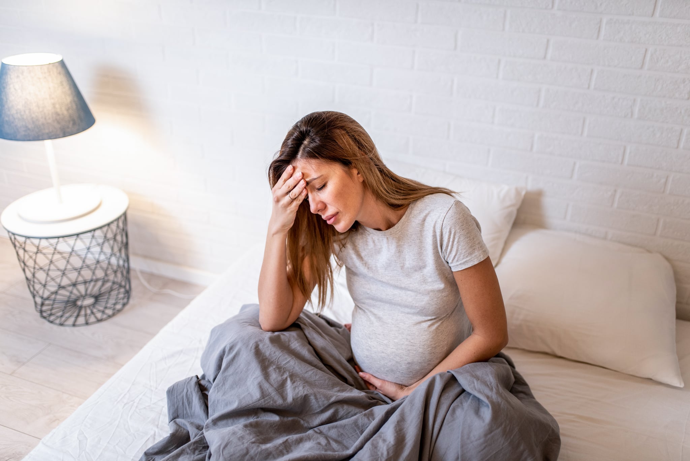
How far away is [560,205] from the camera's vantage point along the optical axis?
1.89 meters

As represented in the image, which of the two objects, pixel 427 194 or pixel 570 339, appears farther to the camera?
pixel 570 339

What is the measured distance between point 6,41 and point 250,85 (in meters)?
1.16

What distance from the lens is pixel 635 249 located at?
1.81 meters

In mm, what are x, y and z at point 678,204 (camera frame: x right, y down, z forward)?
(1044, -80, 1752)

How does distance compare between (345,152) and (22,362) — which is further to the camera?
(22,362)

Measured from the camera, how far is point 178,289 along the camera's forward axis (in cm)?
256

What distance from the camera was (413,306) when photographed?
1.31m

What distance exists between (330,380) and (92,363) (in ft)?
3.92

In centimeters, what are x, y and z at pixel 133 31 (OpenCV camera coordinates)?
(-82, -77, 218)

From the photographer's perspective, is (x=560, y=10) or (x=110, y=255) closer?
(x=560, y=10)

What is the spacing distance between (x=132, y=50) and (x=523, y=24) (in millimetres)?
1479

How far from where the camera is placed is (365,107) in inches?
78.9

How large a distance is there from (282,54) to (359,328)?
3.64 feet

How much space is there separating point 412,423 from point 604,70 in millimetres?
1210

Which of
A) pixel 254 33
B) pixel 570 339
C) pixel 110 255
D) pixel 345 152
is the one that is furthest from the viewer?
pixel 110 255

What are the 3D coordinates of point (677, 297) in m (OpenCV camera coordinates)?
(1.10, 0.22, 1.86)

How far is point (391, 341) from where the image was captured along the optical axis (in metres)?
1.35

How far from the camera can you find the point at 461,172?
6.50 ft

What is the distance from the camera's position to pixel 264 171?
2.24 m

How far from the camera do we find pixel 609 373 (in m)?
1.55

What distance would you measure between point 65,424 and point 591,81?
5.70 ft

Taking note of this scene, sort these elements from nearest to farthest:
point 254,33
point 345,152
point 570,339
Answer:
1. point 345,152
2. point 570,339
3. point 254,33
